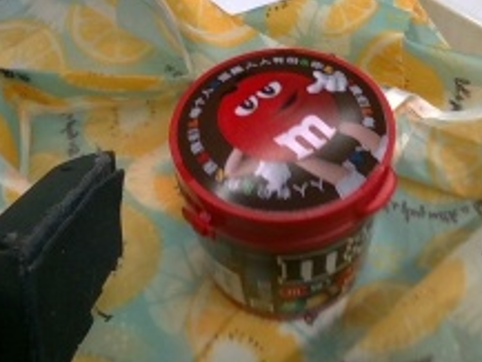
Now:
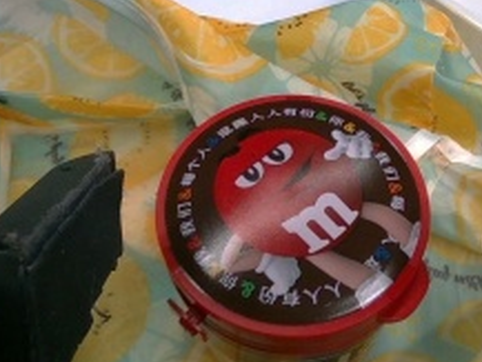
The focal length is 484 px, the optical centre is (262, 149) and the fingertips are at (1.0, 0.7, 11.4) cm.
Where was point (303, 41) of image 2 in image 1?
[288, 20]
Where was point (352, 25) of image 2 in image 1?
[330, 3]
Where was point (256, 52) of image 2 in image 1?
[248, 24]
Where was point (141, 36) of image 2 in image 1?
[147, 14]
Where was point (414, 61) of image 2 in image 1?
[385, 29]
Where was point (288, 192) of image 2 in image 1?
[278, 116]
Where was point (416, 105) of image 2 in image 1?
[389, 70]
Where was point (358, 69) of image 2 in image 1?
[338, 41]
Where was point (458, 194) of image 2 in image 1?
[429, 144]
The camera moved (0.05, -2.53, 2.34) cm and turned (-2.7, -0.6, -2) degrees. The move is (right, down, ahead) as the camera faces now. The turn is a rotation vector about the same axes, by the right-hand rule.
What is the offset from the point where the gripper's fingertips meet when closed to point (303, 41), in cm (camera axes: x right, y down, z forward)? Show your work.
Match in image 1: (288, 20)
Lens distortion: small
Without the rotation = (288, 20) rotated by (2.7, 0.6, 2) degrees = (298, -4)
Shift in y = -4 - 41 = -45 px
Pixels from centre = -4 - 149 = -153 px
Depth = (focal length * move down - pixels from centre * move ahead) / shift = (484 * (-2.53) - (-153) * 2.34) / (-45) = (-1224.52 - (-358.02)) / (-45) = -866.5 / (-45) = 19.3 cm
Right of the camera = (x - centre x) * depth / focal length = (303 - 262) * 19.3 / 484 = 1.6 cm
Down from the camera = (y - centre y) * depth / focal length = (41 - 149) * 19.3 / 484 = -4.3 cm
From the fingertips = (right, down, depth) - fingertips = (1.6, -4.3, 19.3) - (1.0, 0.7, 11.4) = (0.6, -5.0, 7.9) cm
Between the fingers? no
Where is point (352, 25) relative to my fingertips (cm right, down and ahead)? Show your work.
Match in image 1: (330, 3)
Lens distortion: small
Without the rotation = (330, 3) rotated by (2.7, 0.6, 2) degrees = (342, -20)
Shift in y = -20 - 25 = -45 px
Pixels from centre = -20 - 149 = -169 px
Depth = (focal length * move down - pixels from centre * move ahead) / shift = (484 * (-2.53) - (-169) * 2.34) / (-45) = (-1224.52 - (-395.46)) / (-45) = -829.06 / (-45) = 18.4 cm
Right of the camera = (x - centre x) * depth / focal length = (352 - 262) * 18.4 / 484 = 3.4 cm
Down from the camera = (y - centre y) * depth / focal length = (25 - 149) * 18.4 / 484 = -4.7 cm
From the fingertips = (right, down, depth) - fingertips = (3.4, -4.7, 18.4) - (1.0, 0.7, 11.4) = (2.4, -5.4, 7.0) cm
Between the fingers? no
